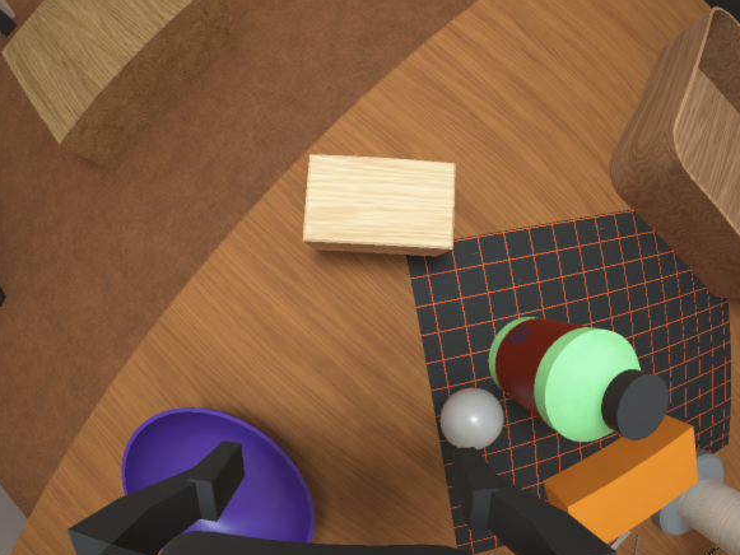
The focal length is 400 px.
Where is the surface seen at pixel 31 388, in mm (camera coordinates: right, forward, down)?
(-1211, 1052, 398)

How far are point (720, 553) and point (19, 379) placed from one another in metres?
1.866

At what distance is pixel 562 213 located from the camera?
0.915 ft

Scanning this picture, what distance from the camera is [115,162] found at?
3.407 ft

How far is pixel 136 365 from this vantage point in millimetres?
272

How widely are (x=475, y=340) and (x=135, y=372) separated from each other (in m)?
0.258

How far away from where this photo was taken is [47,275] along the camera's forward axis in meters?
1.062

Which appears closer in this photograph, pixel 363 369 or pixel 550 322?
pixel 550 322

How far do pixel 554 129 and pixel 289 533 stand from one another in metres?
0.366

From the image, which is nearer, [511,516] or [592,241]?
[511,516]

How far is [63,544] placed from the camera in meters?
0.266

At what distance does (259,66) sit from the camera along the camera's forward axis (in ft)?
3.557

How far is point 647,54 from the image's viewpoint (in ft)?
0.931

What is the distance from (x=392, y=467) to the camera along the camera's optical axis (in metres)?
0.273

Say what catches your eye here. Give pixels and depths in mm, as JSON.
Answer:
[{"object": "bin", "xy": [721, 153], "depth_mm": 280}, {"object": "ball", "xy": [471, 418], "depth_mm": 234}, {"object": "block", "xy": [380, 205], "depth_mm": 219}, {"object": "bottle", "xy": [577, 379], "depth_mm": 167}, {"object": "bowl", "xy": [263, 486], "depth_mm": 268}]

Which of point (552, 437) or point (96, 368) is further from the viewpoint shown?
point (96, 368)

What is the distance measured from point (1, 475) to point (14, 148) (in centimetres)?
131.6

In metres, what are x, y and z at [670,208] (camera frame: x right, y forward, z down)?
(0.222, 0.239, -0.051)
